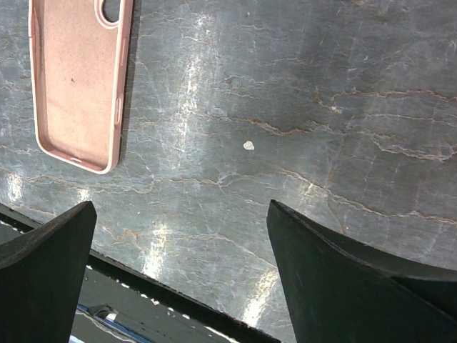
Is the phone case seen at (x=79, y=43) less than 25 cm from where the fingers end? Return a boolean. true
